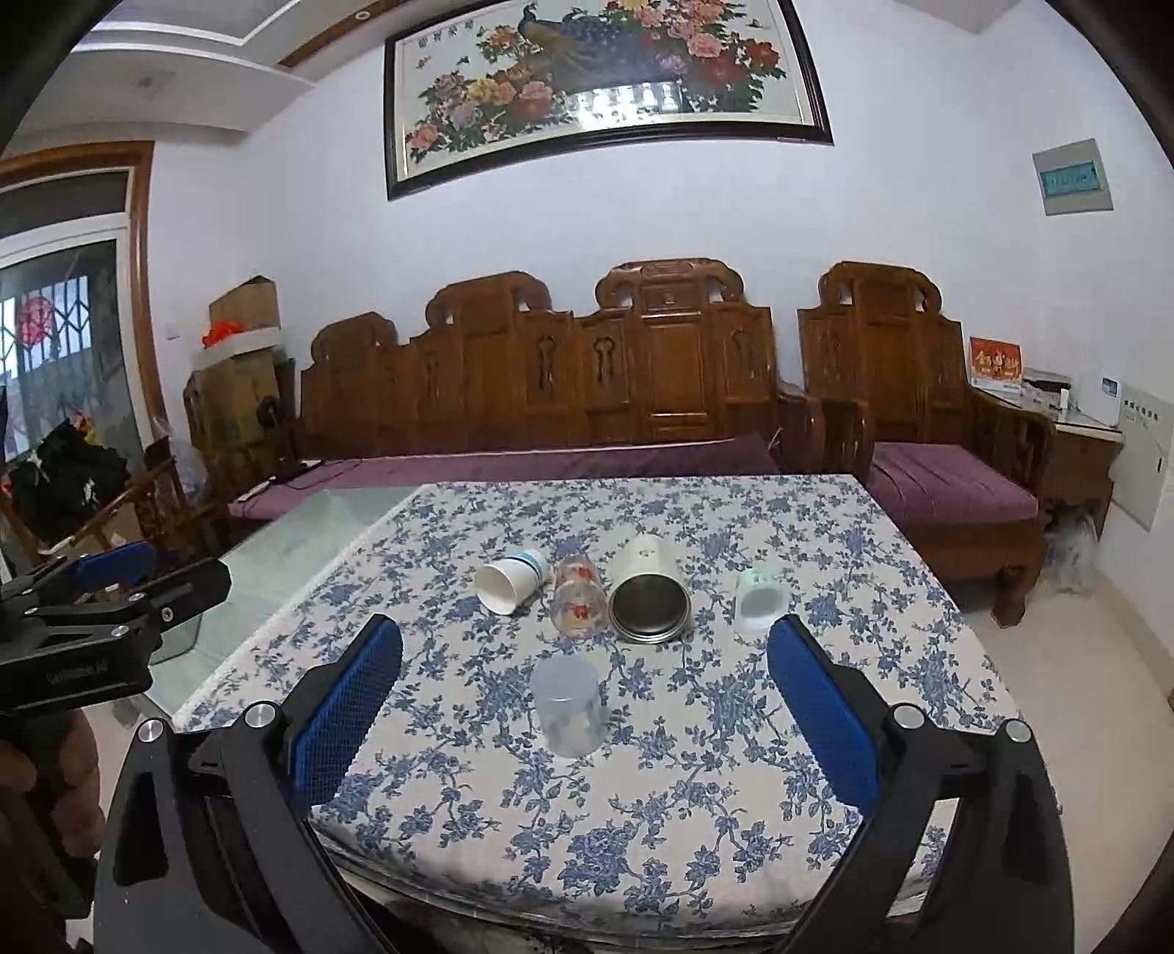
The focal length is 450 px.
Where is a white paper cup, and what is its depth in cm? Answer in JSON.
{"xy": [503, 584], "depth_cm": 55.9}
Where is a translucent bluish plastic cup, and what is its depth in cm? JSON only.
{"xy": [564, 684], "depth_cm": 34.4}
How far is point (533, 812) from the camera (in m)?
0.303
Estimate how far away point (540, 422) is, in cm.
164.7
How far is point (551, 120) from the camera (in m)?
1.302
